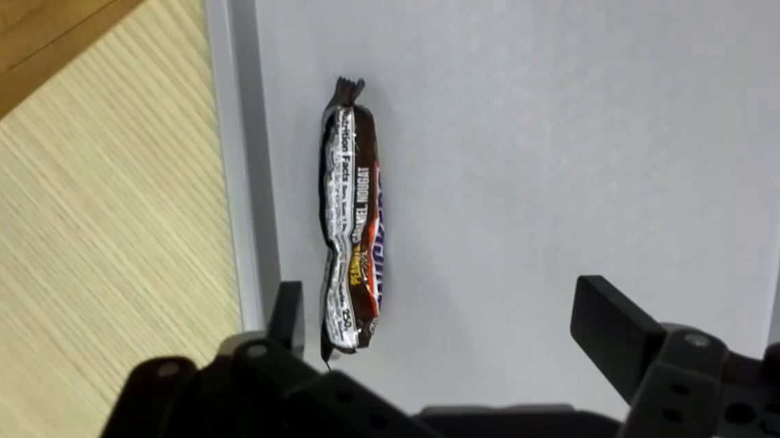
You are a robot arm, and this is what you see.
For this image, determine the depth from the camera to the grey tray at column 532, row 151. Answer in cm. Approximately 25.2 cm.
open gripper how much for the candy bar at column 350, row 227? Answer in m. Approximately 0.030 m.
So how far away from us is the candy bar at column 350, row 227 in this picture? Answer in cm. Approximately 23.3 cm.
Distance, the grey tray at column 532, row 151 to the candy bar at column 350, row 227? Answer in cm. Approximately 10.1 cm.
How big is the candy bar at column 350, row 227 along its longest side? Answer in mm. Approximately 129 mm.
